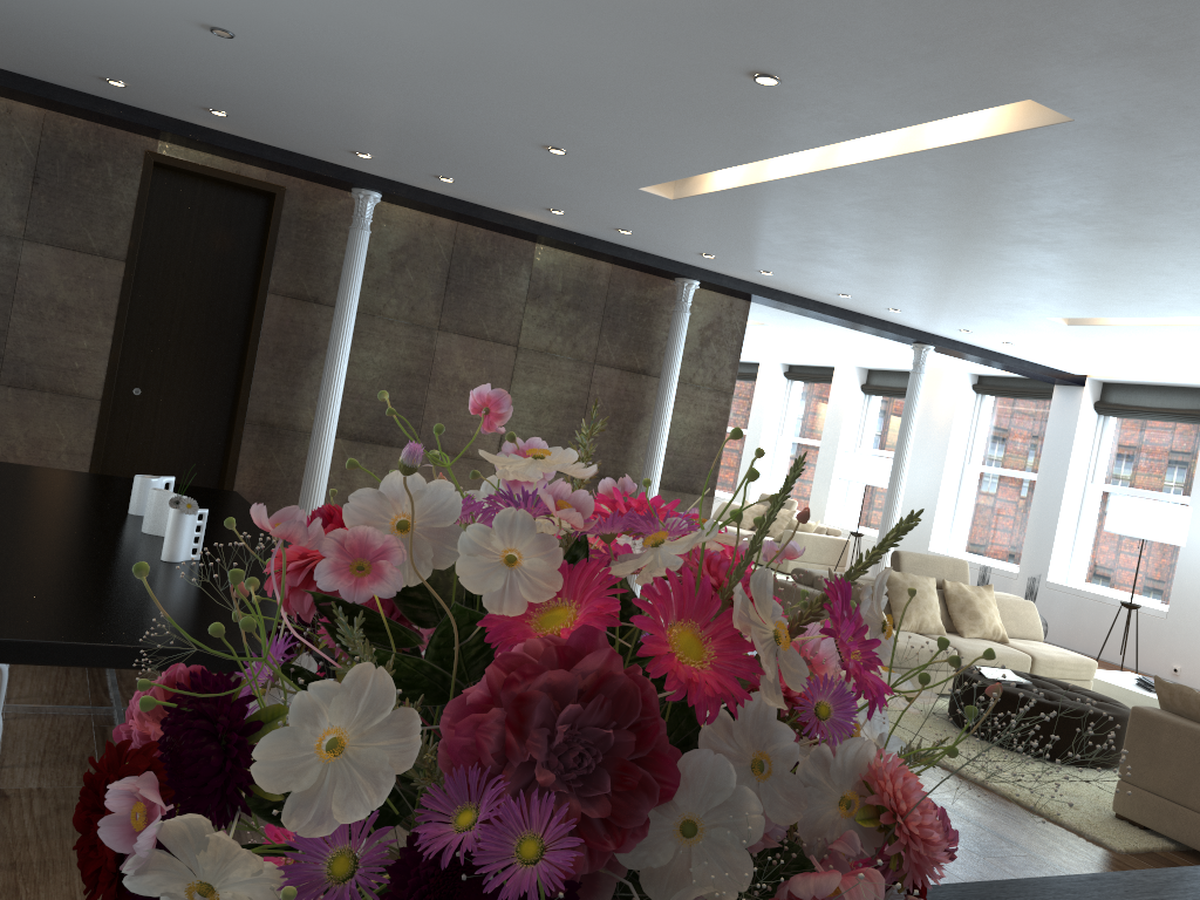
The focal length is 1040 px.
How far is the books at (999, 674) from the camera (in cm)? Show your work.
Edge pixels: (976, 666), (1028, 684)
True size: about 35.2 cm
Size in pixels = sqrt((1028 - 976)^2 + (684 - 666)^2) = 55 px
Distance = focal length * true size / size in pixels = 1040 * 35.2 / 55 = 665.6 cm
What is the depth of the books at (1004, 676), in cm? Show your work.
Edge pixels: (979, 672), (1029, 680)
True size: about 32.5 cm
Size in pixels = sqrt((1029 - 979)^2 + (680 - 672)^2) = 51 px
Distance = focal length * true size / size in pixels = 1040 * 32.5 / 51 = 662.7 cm
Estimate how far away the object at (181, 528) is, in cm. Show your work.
Edge pixels: (190, 497), (180, 562)
True size: about 23.2 cm
Size in pixels = sqrt((190 - 180)^2 + (562 - 497)^2) = 66 px
Distance = focal length * true size / size in pixels = 1040 * 23.2 / 66 = 365.6 cm
